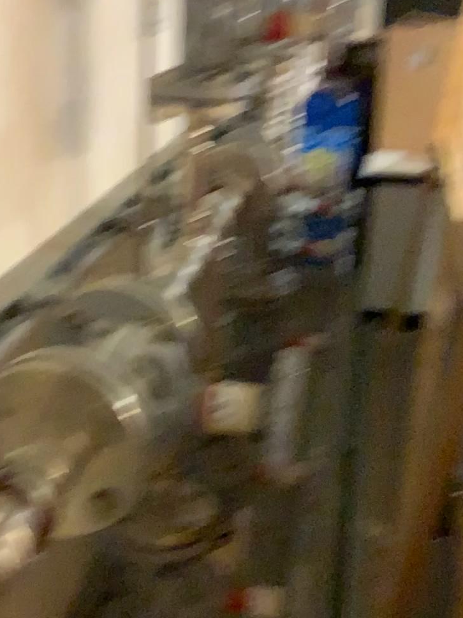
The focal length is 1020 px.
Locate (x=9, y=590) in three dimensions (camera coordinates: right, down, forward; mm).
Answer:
(-306, 388, 1374)

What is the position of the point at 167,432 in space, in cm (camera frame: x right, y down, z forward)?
(-6, 12, 97)

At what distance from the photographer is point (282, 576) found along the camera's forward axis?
8.85ft

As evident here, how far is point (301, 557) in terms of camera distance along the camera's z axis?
2.80 meters

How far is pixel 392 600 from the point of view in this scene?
93.6 inches

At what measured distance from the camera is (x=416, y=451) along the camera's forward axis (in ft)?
7.02

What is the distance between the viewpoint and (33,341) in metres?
1.01

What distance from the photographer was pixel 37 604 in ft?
4.56

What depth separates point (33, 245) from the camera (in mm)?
1431

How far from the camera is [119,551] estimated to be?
4.59 feet

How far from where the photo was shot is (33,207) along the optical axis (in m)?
1.42
